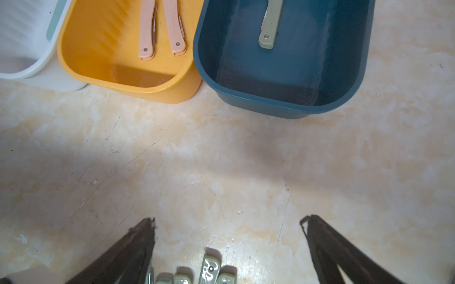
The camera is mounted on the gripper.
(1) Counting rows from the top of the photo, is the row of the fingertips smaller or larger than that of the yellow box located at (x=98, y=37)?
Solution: larger
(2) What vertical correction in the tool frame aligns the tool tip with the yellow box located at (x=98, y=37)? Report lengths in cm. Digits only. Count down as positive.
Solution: -10.9
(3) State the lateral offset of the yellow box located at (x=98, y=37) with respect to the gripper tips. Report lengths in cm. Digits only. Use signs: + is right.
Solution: -17.9
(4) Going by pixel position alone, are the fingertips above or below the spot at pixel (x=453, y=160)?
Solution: below
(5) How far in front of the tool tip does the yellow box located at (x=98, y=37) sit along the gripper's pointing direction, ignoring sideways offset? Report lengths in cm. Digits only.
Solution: 19.0
